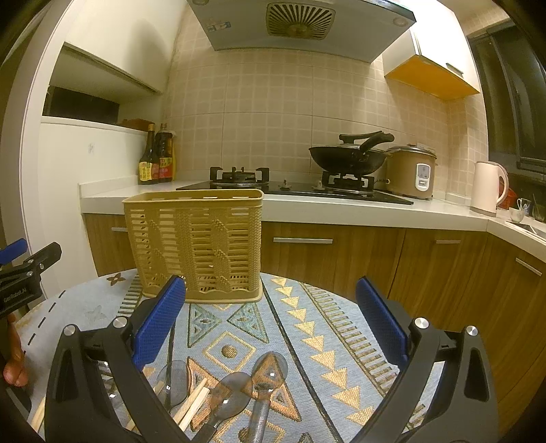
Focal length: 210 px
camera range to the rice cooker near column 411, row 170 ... 79 cm
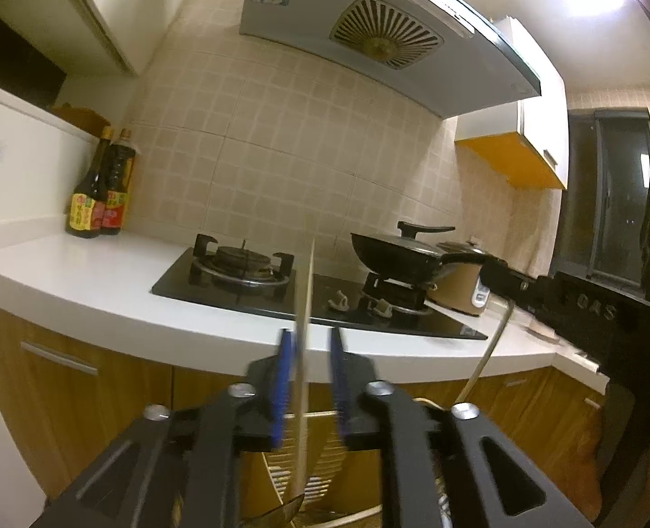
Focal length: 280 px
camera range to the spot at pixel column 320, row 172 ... 90 cm
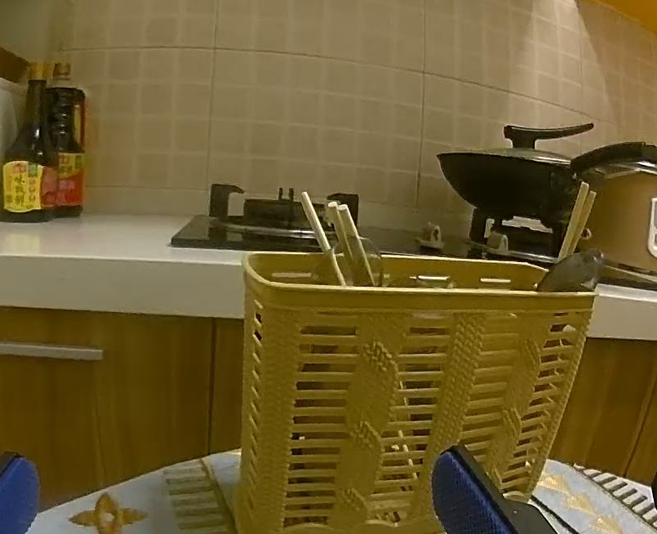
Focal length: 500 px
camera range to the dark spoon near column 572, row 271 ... 23 cm
